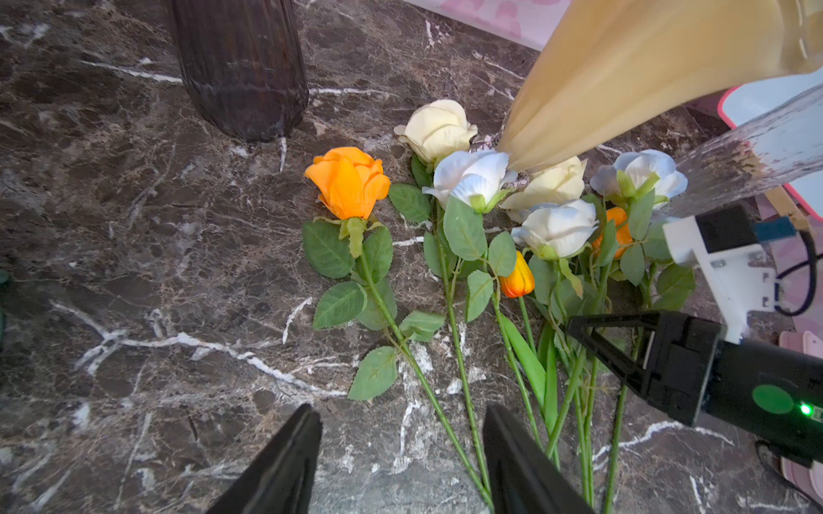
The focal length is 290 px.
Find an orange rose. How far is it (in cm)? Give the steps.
Position in the image: (349, 179)
Opposite edges: (325, 206), (369, 155)
Apparent size = sqrt((369 - 325)^2 + (206 - 155)^2) = 67 px
True size: about 5.7 cm
Distance from the camera = focal length * true size / apparent size = 290 * 5.7 / 67 = 24.7 cm
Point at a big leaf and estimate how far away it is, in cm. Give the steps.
Position in the image: (375, 377)
Opposite edges: (358, 368), (393, 382)
Apparent size = sqrt((393 - 358)^2 + (382 - 368)^2) = 38 px
True size: about 3.4 cm
Distance from the camera = focal length * true size / apparent size = 290 * 3.4 / 38 = 25.9 cm
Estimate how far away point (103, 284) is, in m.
0.219
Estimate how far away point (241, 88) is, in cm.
21.8
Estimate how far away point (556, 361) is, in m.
0.300
